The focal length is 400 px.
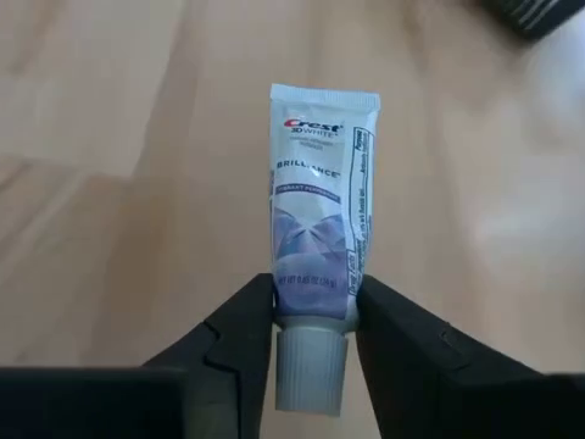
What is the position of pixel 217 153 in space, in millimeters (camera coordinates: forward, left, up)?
(152, 29, 26)

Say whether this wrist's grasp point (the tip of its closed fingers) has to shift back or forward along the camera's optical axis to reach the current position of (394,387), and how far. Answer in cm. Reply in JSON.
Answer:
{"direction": "back", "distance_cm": 3.4}

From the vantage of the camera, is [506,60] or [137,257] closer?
[137,257]

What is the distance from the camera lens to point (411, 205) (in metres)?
0.173

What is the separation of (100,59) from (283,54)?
0.083 meters

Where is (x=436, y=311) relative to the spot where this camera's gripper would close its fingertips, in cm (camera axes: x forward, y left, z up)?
(4.1, -4.7, -1.6)

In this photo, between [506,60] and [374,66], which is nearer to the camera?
[374,66]

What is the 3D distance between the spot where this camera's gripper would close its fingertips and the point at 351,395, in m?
0.041

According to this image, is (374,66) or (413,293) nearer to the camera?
(413,293)

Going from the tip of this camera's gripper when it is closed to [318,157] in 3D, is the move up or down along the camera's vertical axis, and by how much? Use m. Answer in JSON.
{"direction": "up", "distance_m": 0.035}

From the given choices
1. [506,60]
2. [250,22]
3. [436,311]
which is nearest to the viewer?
[436,311]

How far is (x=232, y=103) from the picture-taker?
0.167 m

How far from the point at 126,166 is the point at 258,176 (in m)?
0.048

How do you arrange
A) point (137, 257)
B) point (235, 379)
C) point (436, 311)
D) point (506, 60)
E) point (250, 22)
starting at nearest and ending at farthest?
point (235, 379)
point (137, 257)
point (436, 311)
point (250, 22)
point (506, 60)

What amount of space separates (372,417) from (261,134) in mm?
111

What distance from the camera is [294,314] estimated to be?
3.65 inches

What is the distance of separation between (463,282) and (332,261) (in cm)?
9.1

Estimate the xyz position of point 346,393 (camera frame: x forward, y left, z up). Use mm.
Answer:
(124, -17, -55)

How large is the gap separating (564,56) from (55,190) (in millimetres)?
349

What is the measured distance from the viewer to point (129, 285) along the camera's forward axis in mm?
118

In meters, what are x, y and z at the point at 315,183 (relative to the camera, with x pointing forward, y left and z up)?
(0.103, -0.006, 0.009)

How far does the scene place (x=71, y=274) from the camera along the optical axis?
0.373 feet

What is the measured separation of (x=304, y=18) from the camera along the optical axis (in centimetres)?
21.3

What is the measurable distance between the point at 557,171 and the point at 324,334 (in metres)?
0.199

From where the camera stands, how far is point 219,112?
0.531 feet

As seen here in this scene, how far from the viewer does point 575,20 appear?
341mm

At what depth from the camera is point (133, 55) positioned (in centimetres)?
16.1
